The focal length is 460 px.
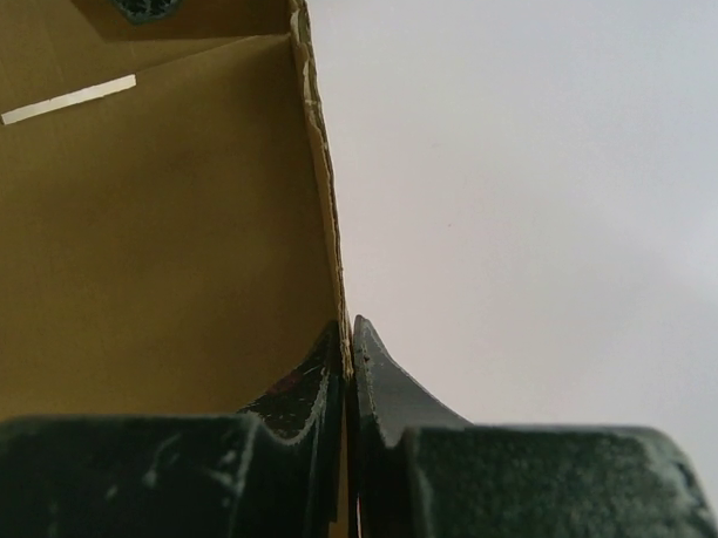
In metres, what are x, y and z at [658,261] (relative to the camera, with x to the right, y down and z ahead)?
(0.297, -0.007, 0.450)

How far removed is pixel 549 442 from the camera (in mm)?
33

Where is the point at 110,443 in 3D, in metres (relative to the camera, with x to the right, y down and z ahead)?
(-0.018, 0.013, 0.033)

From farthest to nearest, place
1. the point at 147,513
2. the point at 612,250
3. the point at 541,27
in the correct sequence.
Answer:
the point at 612,250
the point at 541,27
the point at 147,513

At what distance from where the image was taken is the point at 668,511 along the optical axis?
30 mm

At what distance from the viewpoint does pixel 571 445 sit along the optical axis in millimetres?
33

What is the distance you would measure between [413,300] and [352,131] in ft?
0.647

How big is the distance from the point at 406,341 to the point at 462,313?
0.244 feet

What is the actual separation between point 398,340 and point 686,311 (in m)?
0.299

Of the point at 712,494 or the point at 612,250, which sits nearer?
the point at 612,250

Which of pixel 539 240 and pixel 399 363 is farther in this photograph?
pixel 399 363

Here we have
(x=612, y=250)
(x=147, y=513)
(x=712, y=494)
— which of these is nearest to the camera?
(x=147, y=513)

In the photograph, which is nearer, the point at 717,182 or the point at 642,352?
the point at 717,182

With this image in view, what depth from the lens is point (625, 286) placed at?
0.464 m

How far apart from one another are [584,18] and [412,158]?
199 millimetres

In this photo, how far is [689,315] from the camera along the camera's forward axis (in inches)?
17.98

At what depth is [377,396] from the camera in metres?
0.087

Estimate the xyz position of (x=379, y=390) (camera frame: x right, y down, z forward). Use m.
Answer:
(0.004, 0.024, 0.090)

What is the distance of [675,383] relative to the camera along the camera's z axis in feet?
1.568

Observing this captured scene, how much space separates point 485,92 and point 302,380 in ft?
1.390

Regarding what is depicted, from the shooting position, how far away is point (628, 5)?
15.66 inches

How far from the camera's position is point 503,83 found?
0.440 metres

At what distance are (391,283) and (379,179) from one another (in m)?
0.116
